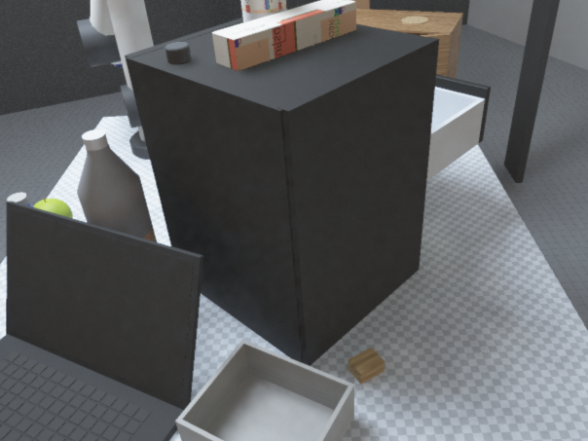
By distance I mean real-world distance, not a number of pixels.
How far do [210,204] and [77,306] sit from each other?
0.240 metres

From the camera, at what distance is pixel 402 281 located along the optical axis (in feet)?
2.944

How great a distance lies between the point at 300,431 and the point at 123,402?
0.241 meters

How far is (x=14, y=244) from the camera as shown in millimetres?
807

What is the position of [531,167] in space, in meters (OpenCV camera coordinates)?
(1.162, -0.258, 2.665)

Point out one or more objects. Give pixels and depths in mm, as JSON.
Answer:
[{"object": "laptop", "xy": [89, 339], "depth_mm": 768}, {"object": "block", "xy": [366, 365], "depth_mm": 741}, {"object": "box", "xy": [283, 33], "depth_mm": 675}, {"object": "cylinder", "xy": [178, 53], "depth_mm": 678}]

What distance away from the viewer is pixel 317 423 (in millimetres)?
693

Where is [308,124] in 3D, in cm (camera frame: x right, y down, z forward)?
(1.5, -10.2, 57.6)

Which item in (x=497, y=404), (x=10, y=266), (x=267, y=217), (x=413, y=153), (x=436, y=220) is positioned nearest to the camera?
(x=267, y=217)

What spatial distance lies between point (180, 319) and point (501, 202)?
696 millimetres

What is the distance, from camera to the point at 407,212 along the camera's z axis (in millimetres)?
819

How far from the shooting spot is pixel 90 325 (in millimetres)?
763

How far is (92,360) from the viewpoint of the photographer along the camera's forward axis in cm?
77.2

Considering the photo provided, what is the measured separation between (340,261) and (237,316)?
218mm

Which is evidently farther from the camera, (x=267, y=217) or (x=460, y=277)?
(x=460, y=277)

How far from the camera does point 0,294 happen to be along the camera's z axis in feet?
3.097

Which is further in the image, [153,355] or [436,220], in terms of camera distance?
[436,220]

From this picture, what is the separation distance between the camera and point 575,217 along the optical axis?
2312 mm
